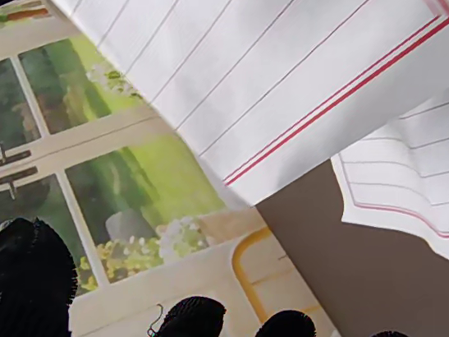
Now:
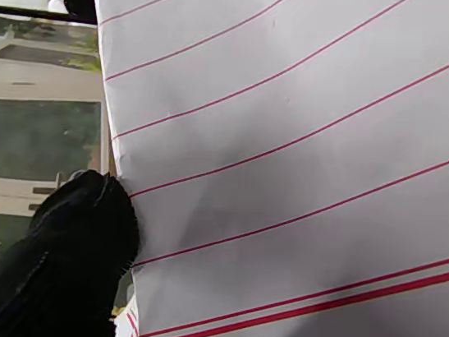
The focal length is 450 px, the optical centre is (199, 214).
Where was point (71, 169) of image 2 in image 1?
[10, 136]
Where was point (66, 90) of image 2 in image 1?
out of view
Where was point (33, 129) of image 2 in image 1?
out of view
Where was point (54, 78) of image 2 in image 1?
out of view
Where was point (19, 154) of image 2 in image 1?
out of view
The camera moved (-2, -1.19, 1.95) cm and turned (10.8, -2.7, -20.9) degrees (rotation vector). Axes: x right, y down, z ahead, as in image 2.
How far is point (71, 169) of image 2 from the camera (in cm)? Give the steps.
In image 1: (10, 136)
Lens distortion: small
With the camera's turn undone = (10, 136) rotated by (-10.8, 2.7, 20.9) degrees = (62, 165)
Parallax in x = 62 − 71 = -9 px, too small to triangulate
Depth ≈ 65.4 cm
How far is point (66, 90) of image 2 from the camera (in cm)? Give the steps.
In image 1: out of view, so can't triangulate
Depth ≈ 80.8 cm
